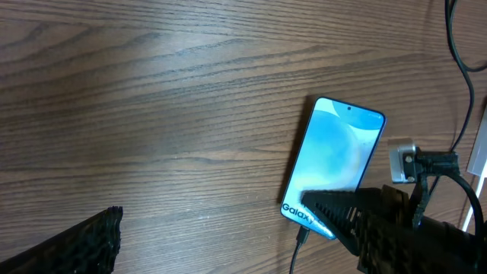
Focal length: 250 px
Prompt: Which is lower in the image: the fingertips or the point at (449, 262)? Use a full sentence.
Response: The point at (449, 262) is lower in the image.

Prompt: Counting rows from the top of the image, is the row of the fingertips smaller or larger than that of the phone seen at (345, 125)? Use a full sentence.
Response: The row number is larger for the fingertips.

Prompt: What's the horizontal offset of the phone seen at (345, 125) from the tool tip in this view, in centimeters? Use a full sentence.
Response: Lining my fingers up with the phone seen at (345, 125) takes a sideways move of 11.7 centimeters right.

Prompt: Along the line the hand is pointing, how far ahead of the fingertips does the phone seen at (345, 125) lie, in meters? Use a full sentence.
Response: The phone seen at (345, 125) lies ahead of the gripper tips, along the gripper axis, by 0.189 meters.

